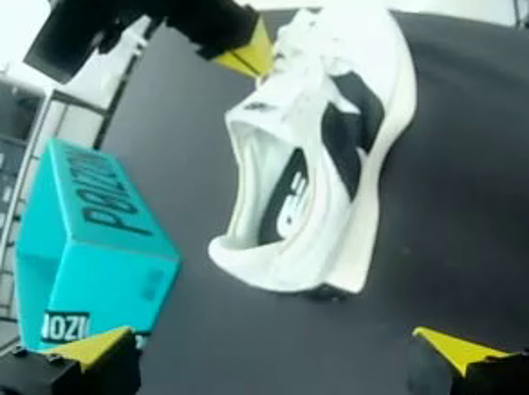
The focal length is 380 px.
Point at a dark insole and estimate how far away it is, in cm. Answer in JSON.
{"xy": [284, 210], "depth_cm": 31.7}
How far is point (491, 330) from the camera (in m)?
0.222
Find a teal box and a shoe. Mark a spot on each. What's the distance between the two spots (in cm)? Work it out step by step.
Teal box: at (96, 262), depth ≈ 40.7 cm
Shoe: at (320, 123), depth ≈ 26.9 cm
Offset in the image plane ≈ 27.5 cm
Depth offset = 40.7 - 26.9 = 13.8 cm
Total distance = √(offset in the image plane² + depth offset²) = √(27.5² + 13.8²) = 30.8 cm
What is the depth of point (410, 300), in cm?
27.2
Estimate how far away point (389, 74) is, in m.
0.299
